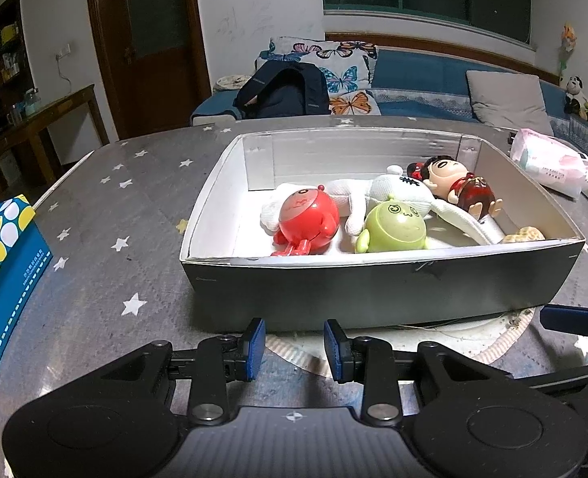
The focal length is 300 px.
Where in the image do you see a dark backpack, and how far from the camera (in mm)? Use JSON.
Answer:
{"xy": [285, 91], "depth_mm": 1172}

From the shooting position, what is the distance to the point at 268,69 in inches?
41.68

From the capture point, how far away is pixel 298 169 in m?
0.316

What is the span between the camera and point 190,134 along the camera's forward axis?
0.528 metres

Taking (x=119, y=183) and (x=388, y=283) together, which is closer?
(x=388, y=283)

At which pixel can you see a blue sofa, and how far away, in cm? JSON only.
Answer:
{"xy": [434, 77], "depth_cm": 153.0}

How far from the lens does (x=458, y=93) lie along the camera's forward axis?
1568 millimetres

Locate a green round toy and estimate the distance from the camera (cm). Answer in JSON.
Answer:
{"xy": [395, 229], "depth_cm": 19.9}

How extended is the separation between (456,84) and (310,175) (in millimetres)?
1837

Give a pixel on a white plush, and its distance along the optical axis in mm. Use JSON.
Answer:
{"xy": [395, 193], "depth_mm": 233}

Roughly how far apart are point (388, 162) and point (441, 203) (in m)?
0.092

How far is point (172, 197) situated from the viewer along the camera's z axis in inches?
13.71

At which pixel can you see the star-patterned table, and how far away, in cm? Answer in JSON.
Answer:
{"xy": [104, 220], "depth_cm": 32.9}

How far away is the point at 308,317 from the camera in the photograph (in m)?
0.179

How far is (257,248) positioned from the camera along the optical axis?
10.14 inches

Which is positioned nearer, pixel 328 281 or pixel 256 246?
pixel 328 281

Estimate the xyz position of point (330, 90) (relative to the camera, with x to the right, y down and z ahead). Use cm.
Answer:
(18.7, -76.6, 140.3)

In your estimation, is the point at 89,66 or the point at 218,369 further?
the point at 89,66

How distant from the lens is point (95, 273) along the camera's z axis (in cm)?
25.4

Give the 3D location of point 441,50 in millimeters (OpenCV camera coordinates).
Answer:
(1077, -1404, 1696)

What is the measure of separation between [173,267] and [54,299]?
0.470 feet

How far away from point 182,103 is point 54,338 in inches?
89.57

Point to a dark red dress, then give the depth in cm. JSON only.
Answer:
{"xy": [460, 189], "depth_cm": 23.6}
